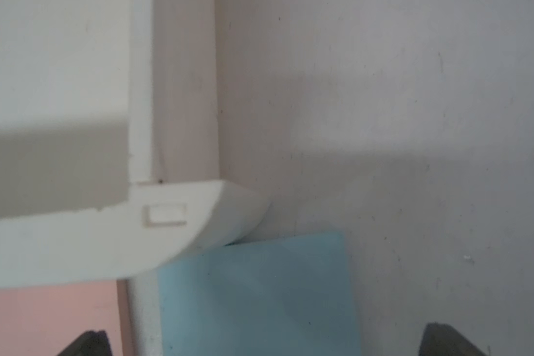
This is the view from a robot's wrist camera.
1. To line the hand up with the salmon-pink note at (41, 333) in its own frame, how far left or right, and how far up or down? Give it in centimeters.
Left 9.0cm / down 4.1cm.
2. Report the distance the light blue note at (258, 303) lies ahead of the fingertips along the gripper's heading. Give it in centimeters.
2.9cm.
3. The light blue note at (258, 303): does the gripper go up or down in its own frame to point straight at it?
Down.
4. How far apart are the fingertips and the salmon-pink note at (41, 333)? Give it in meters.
0.104m.
